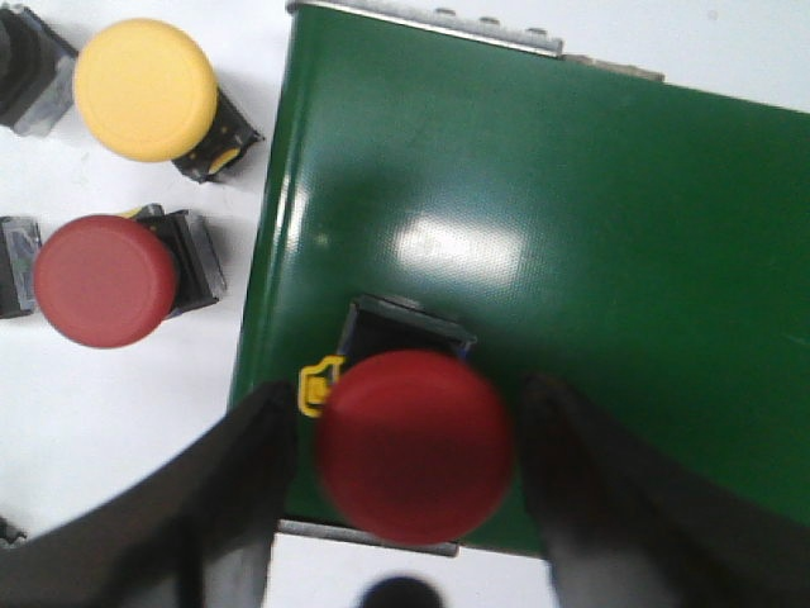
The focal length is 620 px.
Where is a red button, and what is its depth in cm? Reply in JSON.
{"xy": [414, 430], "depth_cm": 12.9}
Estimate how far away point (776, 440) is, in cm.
19.8
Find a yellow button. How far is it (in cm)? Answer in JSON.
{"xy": [144, 81], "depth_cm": 17.1}
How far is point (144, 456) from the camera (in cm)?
25.3
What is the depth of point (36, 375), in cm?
24.9
